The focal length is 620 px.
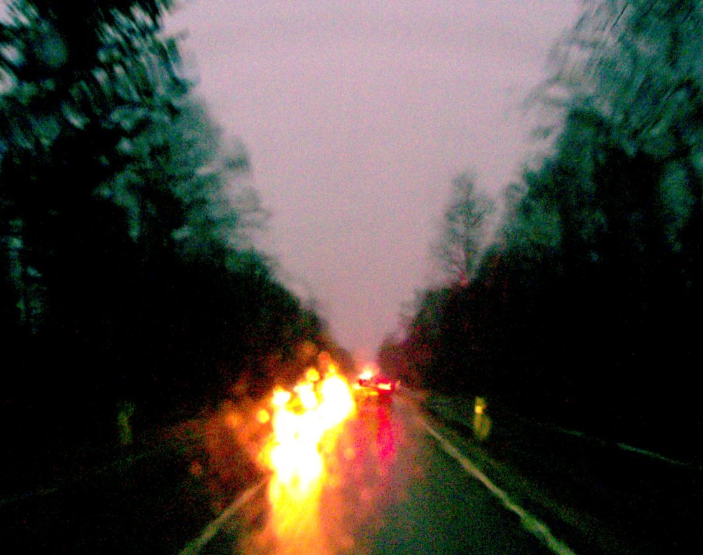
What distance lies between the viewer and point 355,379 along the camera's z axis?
24909 mm

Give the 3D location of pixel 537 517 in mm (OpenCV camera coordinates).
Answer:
(1994, 2525, 6295)

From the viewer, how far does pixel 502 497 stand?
7.55 meters

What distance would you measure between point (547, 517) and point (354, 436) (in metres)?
18.7

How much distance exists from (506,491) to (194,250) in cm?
2784

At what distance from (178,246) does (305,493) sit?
2810cm

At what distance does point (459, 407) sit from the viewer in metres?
15.1

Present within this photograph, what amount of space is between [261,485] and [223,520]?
1875 mm

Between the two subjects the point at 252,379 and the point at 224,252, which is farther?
the point at 252,379

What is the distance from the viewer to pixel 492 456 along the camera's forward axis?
36.7 ft

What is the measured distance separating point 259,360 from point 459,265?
21.8 metres

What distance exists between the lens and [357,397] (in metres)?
24.8

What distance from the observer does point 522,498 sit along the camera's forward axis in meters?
7.16

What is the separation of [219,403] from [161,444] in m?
25.8

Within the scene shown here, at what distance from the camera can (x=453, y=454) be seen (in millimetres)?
11888

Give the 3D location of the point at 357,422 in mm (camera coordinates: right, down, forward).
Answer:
(209, 5826, 24551)

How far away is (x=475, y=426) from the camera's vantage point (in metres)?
14.9

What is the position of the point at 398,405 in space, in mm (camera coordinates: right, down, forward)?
(1895, 5119, 24594)

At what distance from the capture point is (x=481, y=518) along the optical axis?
6255 mm
